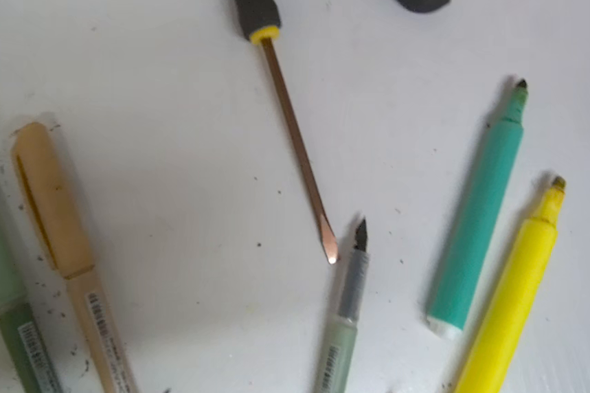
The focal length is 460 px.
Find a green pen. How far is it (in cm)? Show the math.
Position in the image: (472, 231)
Endpoints: (441, 335), (517, 83)
Apparent span = sqrt((517 - 441)**2 + (335 - 83)**2) = 263 px
Actual span ~ 11.7 cm
Depth = focal length * actual span / apparent span = 460 * 11.7 / 263 = 20.5 cm
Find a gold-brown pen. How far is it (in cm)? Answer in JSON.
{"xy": [51, 206], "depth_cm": 17.7}
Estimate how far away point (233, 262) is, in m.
0.196
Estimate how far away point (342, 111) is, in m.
0.214
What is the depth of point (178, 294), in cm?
19.0
